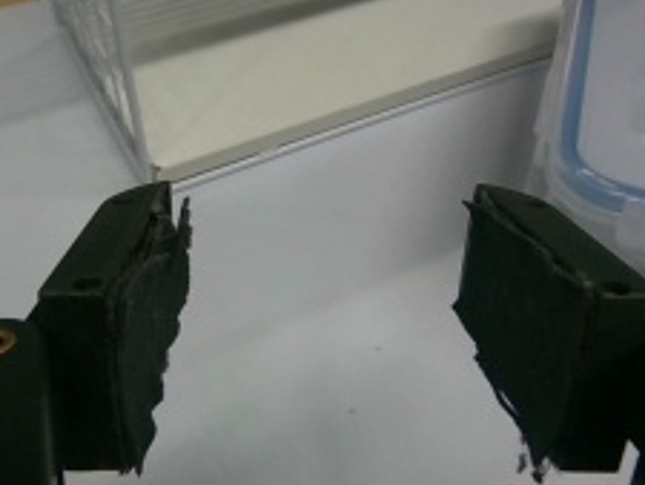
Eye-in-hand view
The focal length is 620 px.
The camera is separated from point (612,302) by 3.0 in.
In camera coordinates, point (623,24) has a depth of 9.3 in.
The depth of point (296,417) is 8.0 in.
The camera sees point (18,210) at a depth of 9.9 in.
The direct distance between point (18,210) and point (144,21) works out to 5.4 in.
The depth of point (144,21) is 13.0 in.
Point (523,78) sits deeper in the scene than point (10,251), by 3.6 in.
